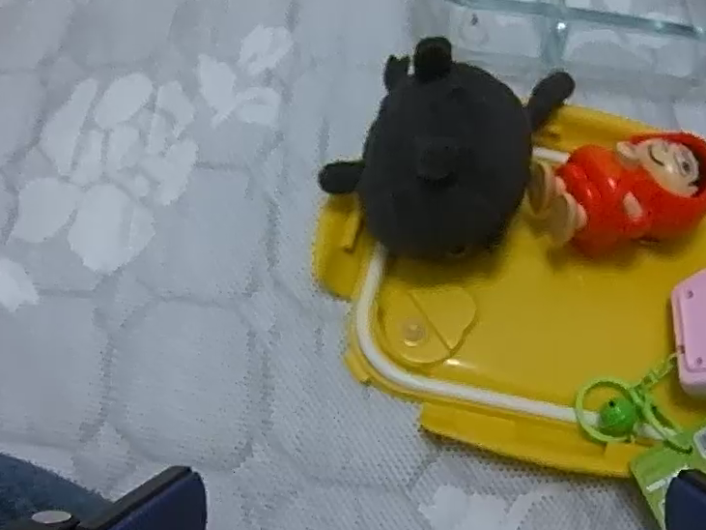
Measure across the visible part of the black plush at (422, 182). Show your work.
Real size ≈ 8.5 cm
Opposite edges: (386, 250), (484, 70)
Apparent size = √((484 - 386)² + (250 - 70)²) = 205 px
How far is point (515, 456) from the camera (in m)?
0.279
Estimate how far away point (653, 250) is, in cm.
33.7
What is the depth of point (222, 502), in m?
0.274
